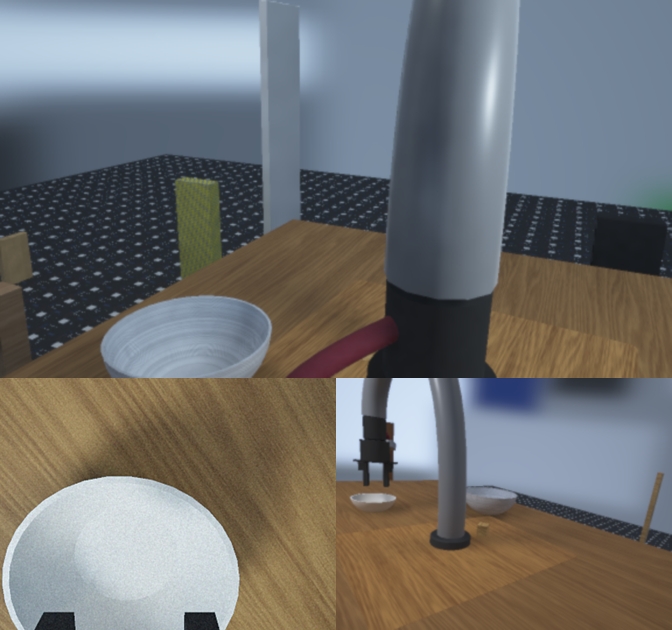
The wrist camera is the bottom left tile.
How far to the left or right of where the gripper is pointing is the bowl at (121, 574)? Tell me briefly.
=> 1.1 centimetres left, approximately.
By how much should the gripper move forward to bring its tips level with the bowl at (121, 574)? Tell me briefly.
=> The bowl at (121, 574): 6.7 centimetres.
